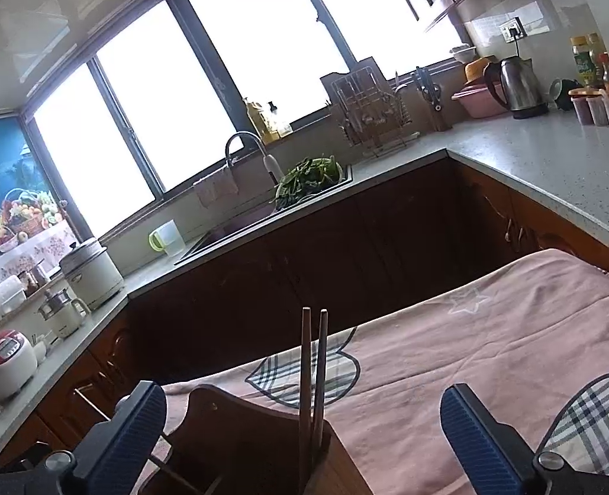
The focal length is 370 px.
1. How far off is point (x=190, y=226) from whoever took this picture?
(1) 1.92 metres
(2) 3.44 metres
(1) 1.92 metres
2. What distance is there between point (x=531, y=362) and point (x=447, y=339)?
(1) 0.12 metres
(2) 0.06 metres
(1) 0.12 metres
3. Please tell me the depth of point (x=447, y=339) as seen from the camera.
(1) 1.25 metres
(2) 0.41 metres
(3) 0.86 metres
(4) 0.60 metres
(2) 0.41 metres
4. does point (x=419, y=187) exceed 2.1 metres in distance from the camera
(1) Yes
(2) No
(2) No
